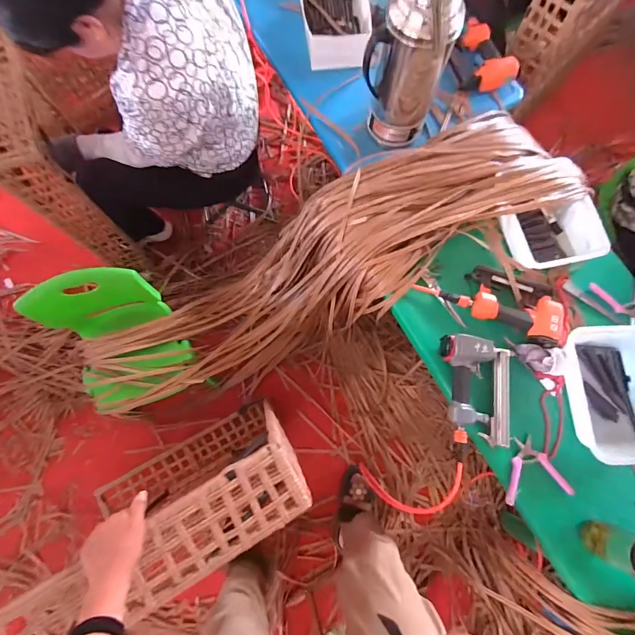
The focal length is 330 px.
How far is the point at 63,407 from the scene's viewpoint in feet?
3.486

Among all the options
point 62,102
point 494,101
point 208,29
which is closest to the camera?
point 208,29

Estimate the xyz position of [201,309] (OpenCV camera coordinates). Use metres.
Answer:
(-0.345, -0.023, 0.988)

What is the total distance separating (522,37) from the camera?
102.6 cm

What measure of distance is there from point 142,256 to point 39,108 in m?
0.518

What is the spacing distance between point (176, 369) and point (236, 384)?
25.4 cm

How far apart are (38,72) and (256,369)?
1174 mm

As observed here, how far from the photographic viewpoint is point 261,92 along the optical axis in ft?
4.408

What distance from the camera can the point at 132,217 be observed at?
3.608 feet

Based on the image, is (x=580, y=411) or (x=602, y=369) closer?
(x=580, y=411)

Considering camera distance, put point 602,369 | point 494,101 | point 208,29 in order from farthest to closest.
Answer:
point 494,101 → point 602,369 → point 208,29

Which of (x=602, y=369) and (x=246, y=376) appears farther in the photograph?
(x=246, y=376)

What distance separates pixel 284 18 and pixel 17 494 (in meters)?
1.656

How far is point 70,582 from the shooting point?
0.520 meters

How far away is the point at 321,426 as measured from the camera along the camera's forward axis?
3.825 feet

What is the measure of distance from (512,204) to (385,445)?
2.717 ft

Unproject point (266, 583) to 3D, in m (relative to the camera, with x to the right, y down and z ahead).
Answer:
(-0.156, 0.819, 1.027)

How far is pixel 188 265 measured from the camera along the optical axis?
1188mm

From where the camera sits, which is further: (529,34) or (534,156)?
(529,34)

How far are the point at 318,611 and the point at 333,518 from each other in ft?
0.853

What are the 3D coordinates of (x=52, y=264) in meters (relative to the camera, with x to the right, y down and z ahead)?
(-1.021, -0.204, 1.286)

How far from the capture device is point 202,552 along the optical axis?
1.789 ft

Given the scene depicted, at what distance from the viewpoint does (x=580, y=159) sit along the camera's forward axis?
1.559m
